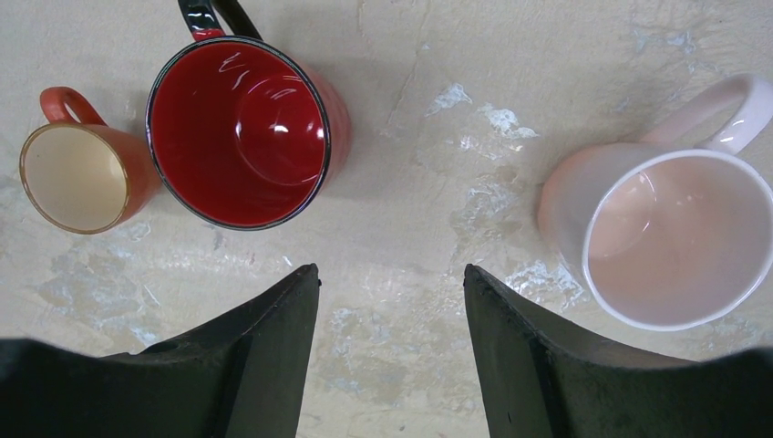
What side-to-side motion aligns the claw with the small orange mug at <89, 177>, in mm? 173 mm left.
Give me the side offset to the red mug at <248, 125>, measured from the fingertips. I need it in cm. 9.3 cm left.
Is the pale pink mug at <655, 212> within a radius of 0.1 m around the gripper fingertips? No.
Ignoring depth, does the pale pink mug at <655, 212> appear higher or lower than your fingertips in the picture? Higher.
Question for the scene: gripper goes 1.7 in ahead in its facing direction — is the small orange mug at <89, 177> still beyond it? Yes.
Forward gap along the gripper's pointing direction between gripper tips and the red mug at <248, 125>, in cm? 14.1 cm.
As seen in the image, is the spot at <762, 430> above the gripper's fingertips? No.
